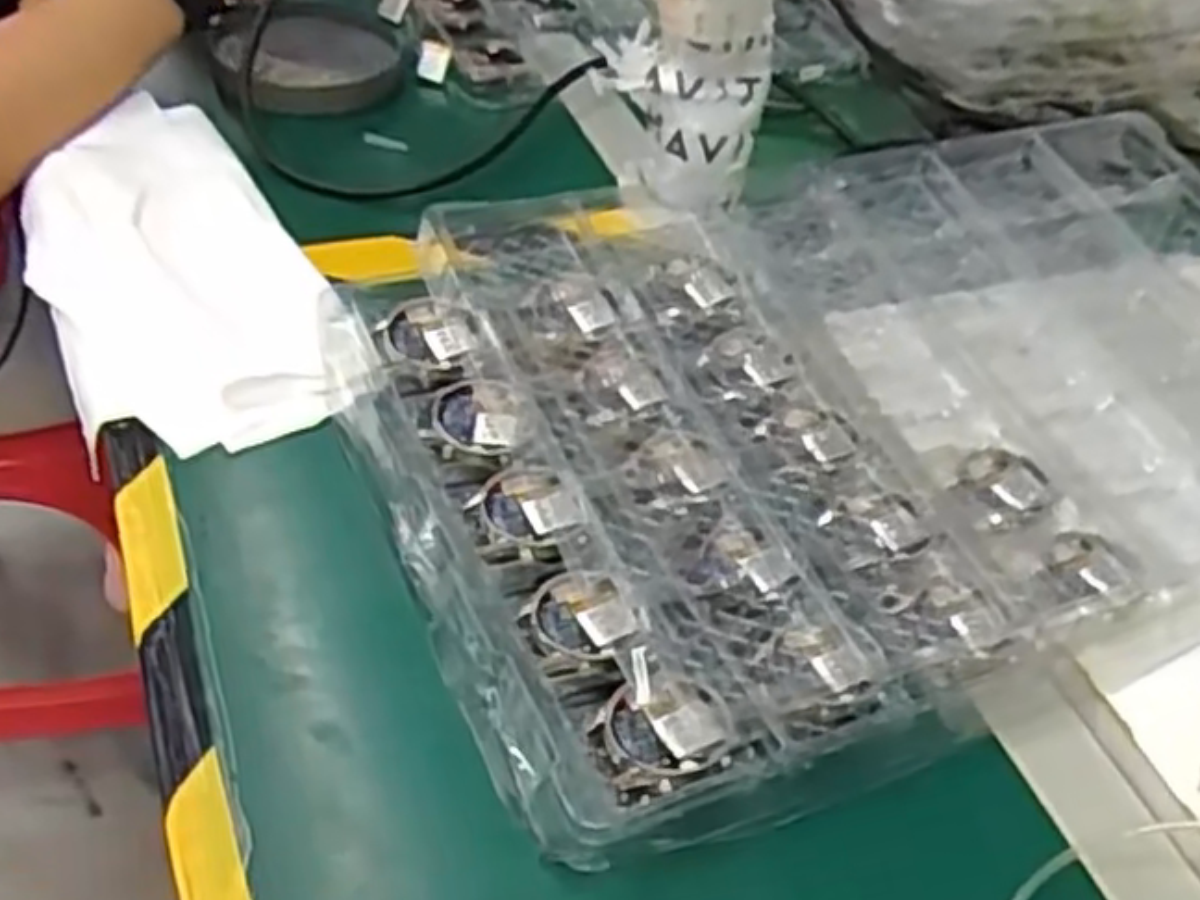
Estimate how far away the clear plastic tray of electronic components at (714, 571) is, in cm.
51.3
